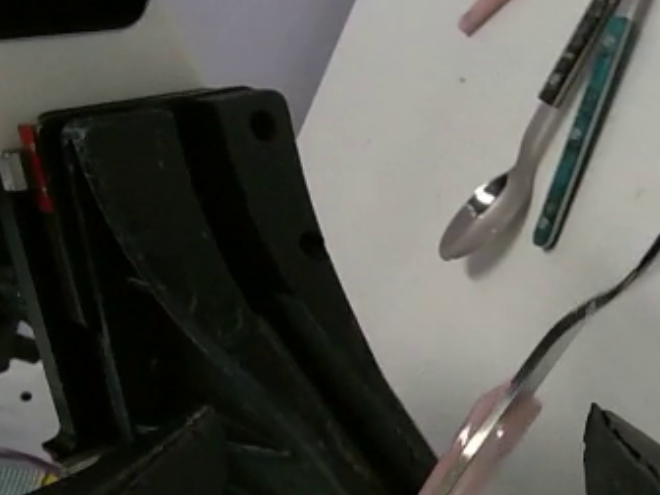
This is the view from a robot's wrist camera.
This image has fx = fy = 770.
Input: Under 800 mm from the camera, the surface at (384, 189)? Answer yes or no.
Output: Yes
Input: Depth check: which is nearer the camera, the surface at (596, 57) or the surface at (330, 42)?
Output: The surface at (596, 57)
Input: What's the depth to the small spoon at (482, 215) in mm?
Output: About 407 mm
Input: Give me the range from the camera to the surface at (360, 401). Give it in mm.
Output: About 177 mm
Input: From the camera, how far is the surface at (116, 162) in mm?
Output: About 174 mm
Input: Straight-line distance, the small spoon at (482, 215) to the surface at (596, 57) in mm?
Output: About 96 mm
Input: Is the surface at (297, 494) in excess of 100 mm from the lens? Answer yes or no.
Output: Yes
